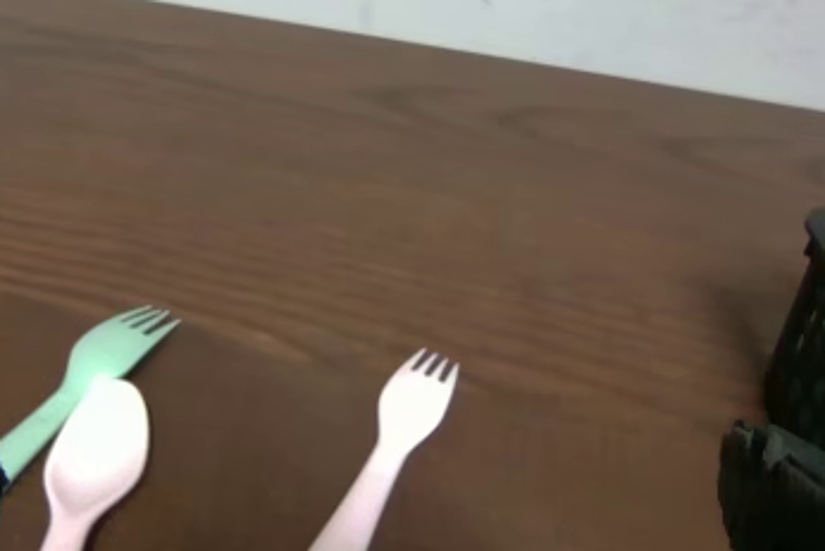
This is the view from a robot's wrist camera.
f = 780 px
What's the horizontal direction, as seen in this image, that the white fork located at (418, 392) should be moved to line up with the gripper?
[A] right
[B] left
[B]
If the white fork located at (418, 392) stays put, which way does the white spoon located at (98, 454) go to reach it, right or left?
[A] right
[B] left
[A]
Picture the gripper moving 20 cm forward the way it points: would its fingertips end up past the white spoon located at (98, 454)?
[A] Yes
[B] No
[A]
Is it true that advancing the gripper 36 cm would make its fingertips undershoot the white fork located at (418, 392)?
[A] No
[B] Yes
[A]
